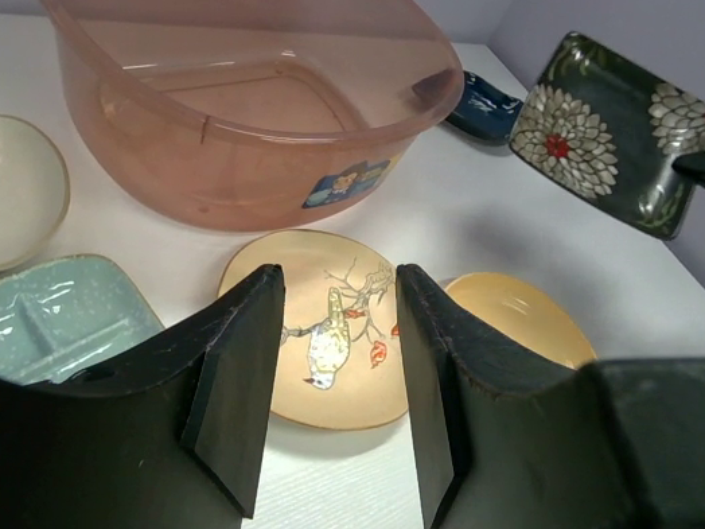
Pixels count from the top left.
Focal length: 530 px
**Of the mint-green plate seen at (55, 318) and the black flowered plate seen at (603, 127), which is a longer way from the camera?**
The black flowered plate.

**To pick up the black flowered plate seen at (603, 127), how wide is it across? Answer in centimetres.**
Approximately 16.3 centimetres.

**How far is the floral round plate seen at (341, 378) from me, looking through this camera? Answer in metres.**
Approximately 0.454 metres.

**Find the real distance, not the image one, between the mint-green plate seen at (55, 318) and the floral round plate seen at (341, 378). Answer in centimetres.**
Approximately 22.9 centimetres.

